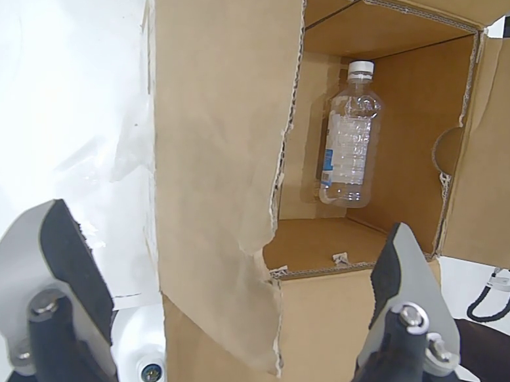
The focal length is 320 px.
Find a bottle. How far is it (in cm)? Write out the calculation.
Location: (347, 138)
Opposite edges: (341, 207), (359, 60)
Size in pixels = √((359 - 341)² + (207 - 60)²) = 148 px
Actual size ≈ 18.6 cm
Distance from the camera = focal length · actual size / size in pixels = 320 · 18.6 / 148 = 40.2 cm
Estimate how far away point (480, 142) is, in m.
0.310
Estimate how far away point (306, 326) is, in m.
0.272
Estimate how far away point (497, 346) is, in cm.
85.5
